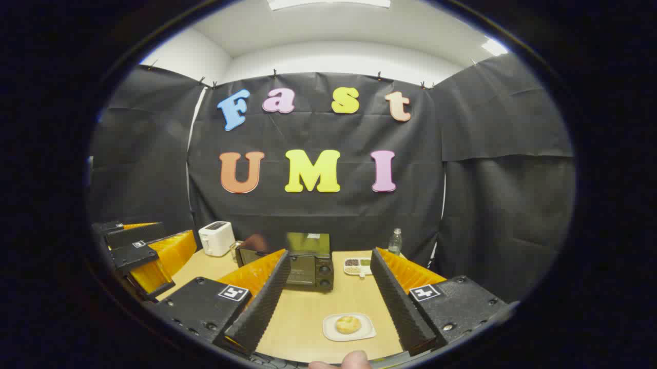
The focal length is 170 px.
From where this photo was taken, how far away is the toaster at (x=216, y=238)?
It's about 61.8 centimetres away.

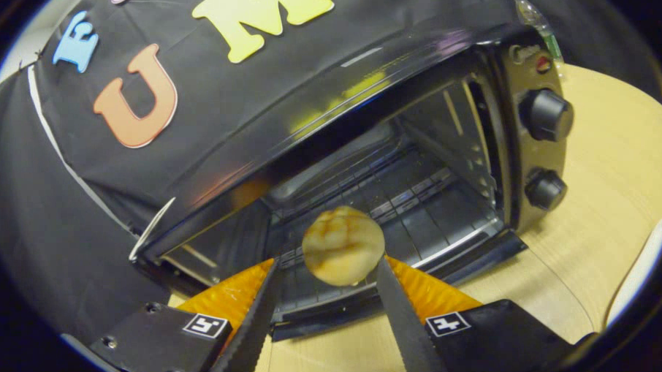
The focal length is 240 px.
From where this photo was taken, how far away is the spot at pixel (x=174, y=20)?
It's about 39.7 centimetres away.

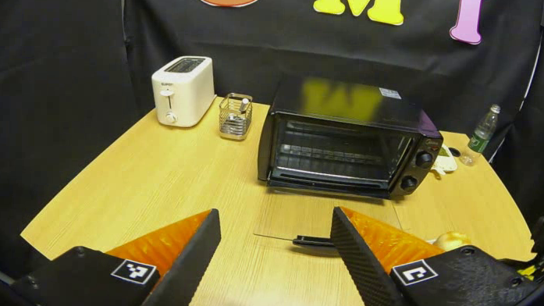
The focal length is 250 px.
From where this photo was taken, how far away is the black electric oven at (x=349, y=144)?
It's about 54.9 centimetres away.

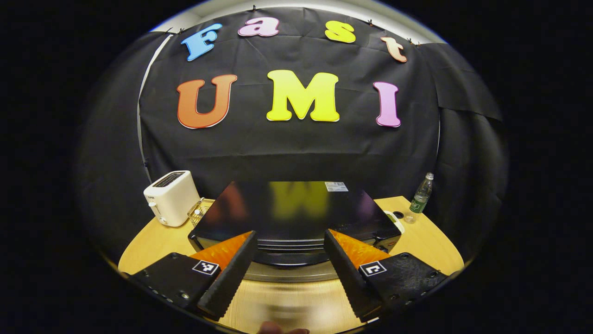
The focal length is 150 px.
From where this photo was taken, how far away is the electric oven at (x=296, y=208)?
It's about 22.5 centimetres away.

